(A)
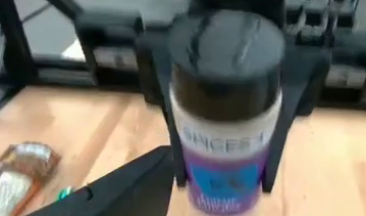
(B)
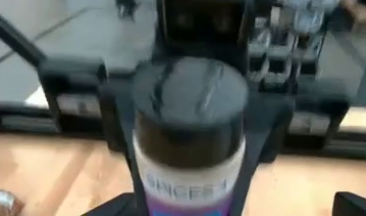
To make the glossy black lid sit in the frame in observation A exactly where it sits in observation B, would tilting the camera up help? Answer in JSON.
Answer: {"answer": "yes"}
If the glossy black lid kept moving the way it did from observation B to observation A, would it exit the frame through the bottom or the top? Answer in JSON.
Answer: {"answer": "the top"}
